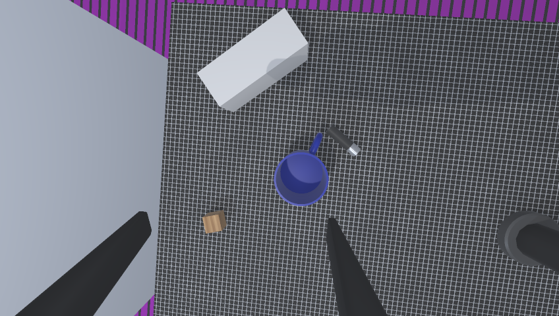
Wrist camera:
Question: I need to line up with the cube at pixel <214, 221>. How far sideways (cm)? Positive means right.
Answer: -10.5

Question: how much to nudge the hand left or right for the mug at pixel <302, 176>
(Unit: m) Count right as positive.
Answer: 0.050

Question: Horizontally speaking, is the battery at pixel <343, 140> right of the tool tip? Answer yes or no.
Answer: yes

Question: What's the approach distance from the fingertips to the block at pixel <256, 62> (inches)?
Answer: 11.9

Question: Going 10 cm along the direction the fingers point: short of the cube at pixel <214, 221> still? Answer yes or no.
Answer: yes

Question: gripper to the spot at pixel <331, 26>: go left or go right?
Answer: right

